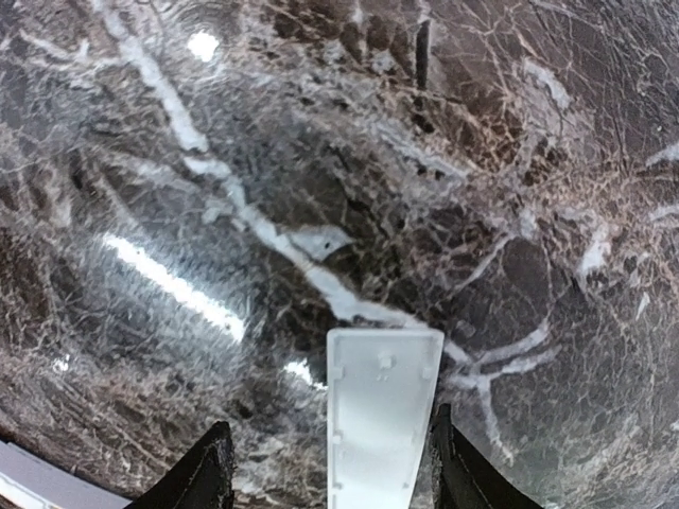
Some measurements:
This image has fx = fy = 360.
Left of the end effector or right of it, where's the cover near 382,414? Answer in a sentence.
Measured against the claw, the cover near 382,414 lies right.
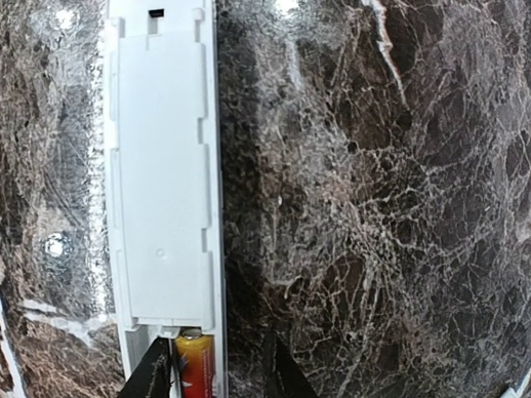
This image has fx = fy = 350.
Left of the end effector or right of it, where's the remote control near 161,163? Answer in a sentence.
Measured against the claw, the remote control near 161,163 lies left.
